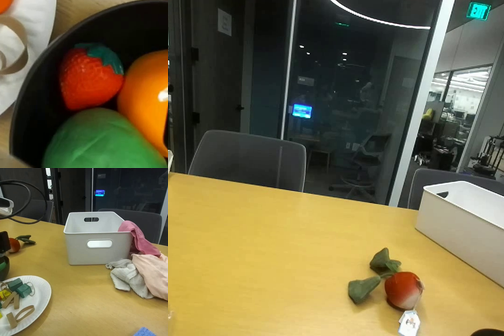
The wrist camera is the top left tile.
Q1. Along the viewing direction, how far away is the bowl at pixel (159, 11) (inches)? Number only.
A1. 8.8

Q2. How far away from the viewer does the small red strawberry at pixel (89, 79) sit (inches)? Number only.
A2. 9.0

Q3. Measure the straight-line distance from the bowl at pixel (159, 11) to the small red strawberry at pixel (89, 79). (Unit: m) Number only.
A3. 0.059

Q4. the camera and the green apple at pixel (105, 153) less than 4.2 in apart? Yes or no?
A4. No

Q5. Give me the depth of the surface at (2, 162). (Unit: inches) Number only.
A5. 3.7

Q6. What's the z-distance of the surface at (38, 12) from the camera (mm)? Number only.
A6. 245

